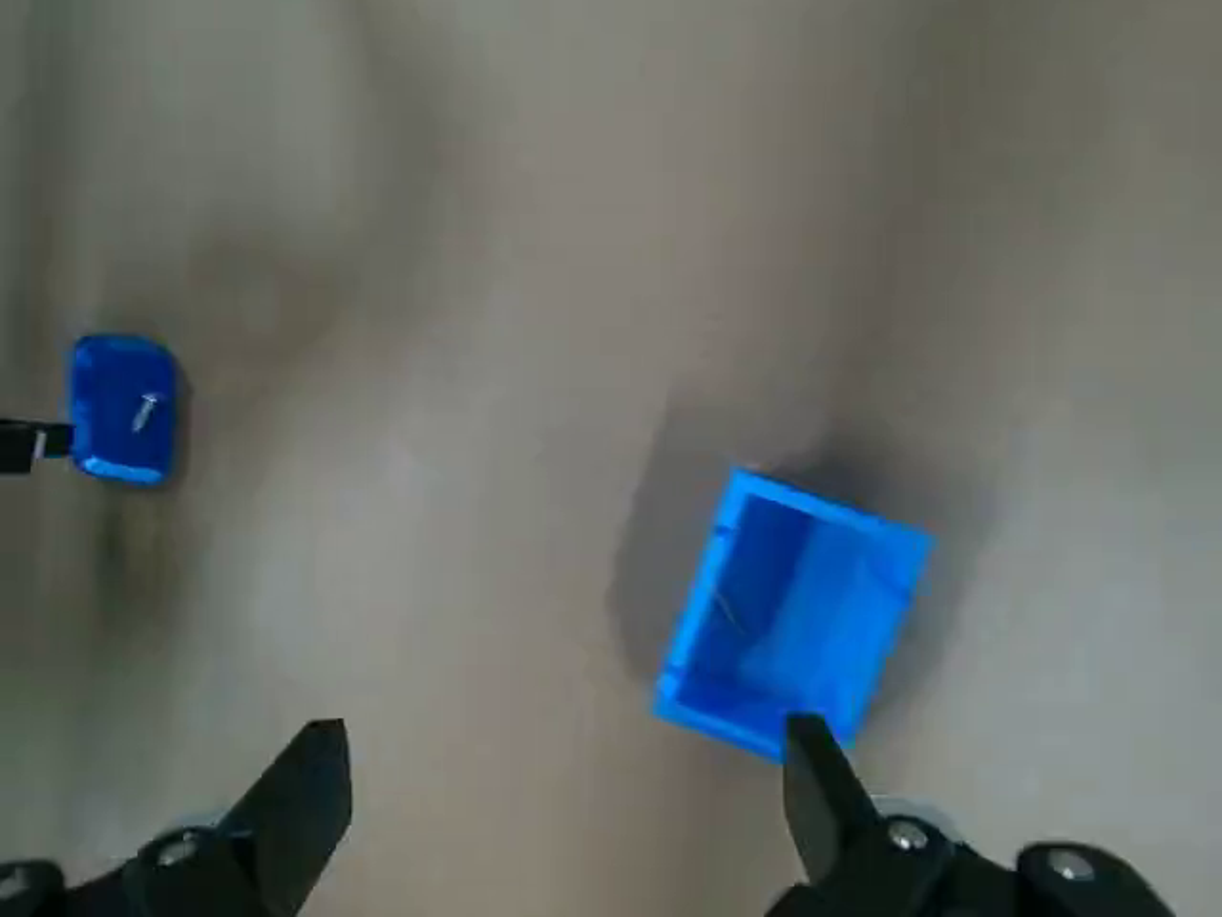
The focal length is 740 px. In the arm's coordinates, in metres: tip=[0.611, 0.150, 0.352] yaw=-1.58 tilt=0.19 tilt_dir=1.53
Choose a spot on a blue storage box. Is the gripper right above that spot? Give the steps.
Blue storage box: at (804, 583)
Spot straight below the gripper: (700, 487)
Error right in the image ≈ 0.069 m
Error up in the image ≈ -0.063 m
Image right, in the arm's axes = (cos(yaw), sin(yaw)) = (cos(-1.58), sin(-1.58)) = (-0.009, -1.000)
Image up, in the arm's axes = (-sin(yaw), cos(yaw)) = (1.000, -0.009)
Move = error right × image right + error up × image up = 0.069 × (-0.009, -1.000) + (-0.063) × (1.000, -0.009) = (-0.064, -0.068) m
Target = tip + move = (0.611, 0.150) + (-0.064, -0.068) = (0.547, 0.082) m
Distance to move = √((-0.064)² + (-0.068)²) = 0.093 m
Lined up (within 0.02 m)? 0.093 ≥ 0.02, so no
